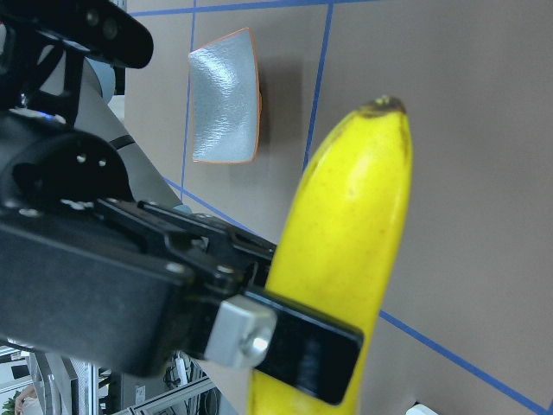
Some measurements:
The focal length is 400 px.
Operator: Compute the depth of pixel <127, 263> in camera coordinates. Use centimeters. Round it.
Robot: Roughly 10 centimeters.
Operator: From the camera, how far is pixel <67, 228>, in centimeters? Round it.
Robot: Roughly 12 centimeters.
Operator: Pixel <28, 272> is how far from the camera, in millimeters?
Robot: Roughly 105 millimeters.
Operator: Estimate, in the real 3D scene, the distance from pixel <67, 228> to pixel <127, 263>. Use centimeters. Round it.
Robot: Roughly 3 centimeters.
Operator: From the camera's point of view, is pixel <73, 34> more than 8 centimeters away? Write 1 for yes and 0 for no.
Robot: 1
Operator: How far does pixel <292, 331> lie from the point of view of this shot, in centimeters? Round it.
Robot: Roughly 12 centimeters.
